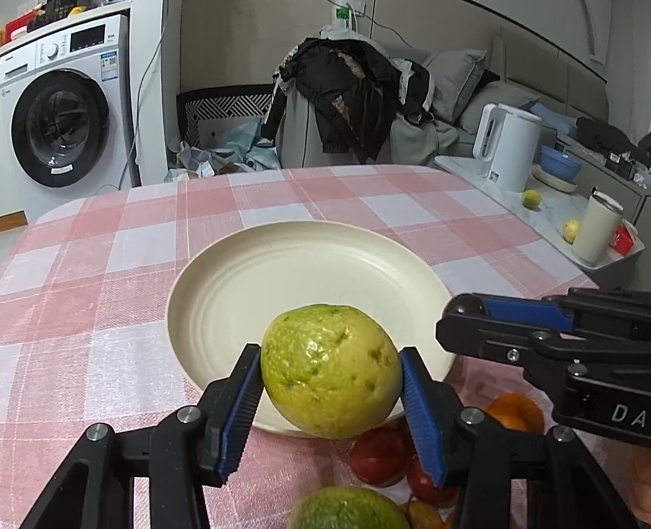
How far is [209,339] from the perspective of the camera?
201 mm

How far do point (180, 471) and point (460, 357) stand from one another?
8.02 inches

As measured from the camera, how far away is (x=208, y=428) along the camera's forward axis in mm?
72

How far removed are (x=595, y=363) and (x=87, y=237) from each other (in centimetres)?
42.3

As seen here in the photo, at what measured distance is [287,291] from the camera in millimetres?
246

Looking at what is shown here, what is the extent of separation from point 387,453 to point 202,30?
1807mm

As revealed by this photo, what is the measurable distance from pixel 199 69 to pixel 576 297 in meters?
1.783

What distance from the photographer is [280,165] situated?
1.491 m

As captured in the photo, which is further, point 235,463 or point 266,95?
point 266,95

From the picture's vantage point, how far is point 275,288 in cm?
24.6

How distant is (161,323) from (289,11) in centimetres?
173.8

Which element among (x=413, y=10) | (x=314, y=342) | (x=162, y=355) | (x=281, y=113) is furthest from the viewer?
(x=413, y=10)

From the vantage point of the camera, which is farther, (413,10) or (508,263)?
(413,10)

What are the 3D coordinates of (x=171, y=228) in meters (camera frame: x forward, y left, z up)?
(0.314, 0.164, 0.039)

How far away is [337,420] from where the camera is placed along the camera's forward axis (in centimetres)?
9.1

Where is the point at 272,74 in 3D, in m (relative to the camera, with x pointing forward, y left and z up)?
(1.493, 0.287, 1.016)

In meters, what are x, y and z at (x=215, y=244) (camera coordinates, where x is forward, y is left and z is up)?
(0.248, 0.088, 0.016)

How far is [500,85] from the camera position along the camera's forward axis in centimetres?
129.1

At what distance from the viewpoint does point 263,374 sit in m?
0.105

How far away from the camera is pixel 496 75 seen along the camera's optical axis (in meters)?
1.348

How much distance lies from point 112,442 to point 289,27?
182.7cm

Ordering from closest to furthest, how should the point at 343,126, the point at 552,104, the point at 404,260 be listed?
the point at 404,260 → the point at 343,126 → the point at 552,104
